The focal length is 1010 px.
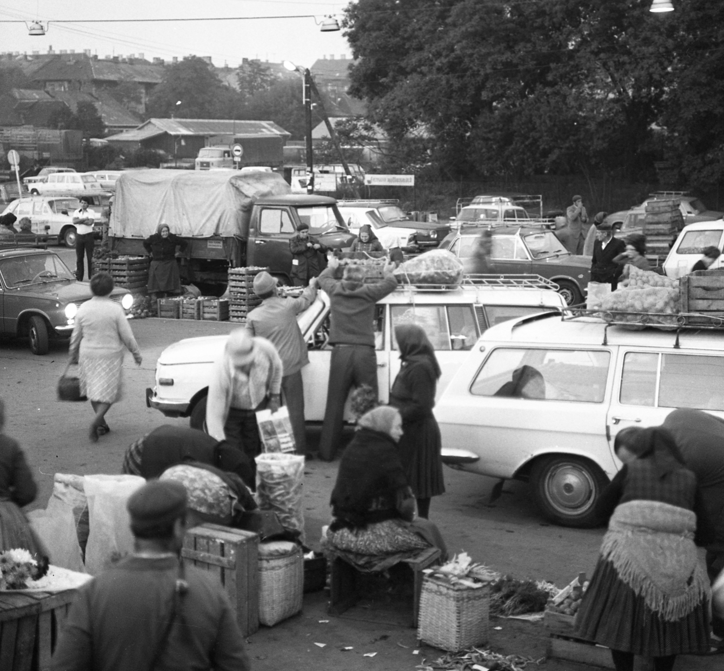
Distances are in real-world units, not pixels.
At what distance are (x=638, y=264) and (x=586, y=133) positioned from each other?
28.7 m

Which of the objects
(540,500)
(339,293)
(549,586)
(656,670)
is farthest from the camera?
(339,293)

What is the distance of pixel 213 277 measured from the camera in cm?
2208

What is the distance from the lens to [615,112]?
38.3 meters

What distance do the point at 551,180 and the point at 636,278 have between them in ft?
121

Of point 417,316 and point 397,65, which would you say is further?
point 397,65

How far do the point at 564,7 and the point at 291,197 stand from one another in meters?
20.8

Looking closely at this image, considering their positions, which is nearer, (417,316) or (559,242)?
(417,316)

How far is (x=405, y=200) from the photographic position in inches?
1906

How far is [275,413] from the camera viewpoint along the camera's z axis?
7.58 metres

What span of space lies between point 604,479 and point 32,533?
14.2 feet

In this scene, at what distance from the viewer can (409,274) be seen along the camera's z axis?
10.3 metres

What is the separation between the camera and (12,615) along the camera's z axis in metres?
4.77

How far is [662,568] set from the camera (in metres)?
4.96

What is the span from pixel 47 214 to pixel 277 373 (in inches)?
1251

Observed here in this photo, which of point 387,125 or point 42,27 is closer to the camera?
point 42,27

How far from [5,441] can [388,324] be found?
4.92 m

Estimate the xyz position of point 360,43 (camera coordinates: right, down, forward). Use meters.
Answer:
(-0.07, -12.90, 44.60)

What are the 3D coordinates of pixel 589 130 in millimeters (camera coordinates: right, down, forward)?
(8919, -8030, 39569)

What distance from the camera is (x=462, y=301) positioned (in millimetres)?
10070

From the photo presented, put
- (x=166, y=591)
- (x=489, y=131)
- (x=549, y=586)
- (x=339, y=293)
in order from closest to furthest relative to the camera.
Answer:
(x=166, y=591) → (x=549, y=586) → (x=339, y=293) → (x=489, y=131)

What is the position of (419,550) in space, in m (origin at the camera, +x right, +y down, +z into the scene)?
(0.36, 1.33, 6.32)

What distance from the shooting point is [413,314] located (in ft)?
32.8
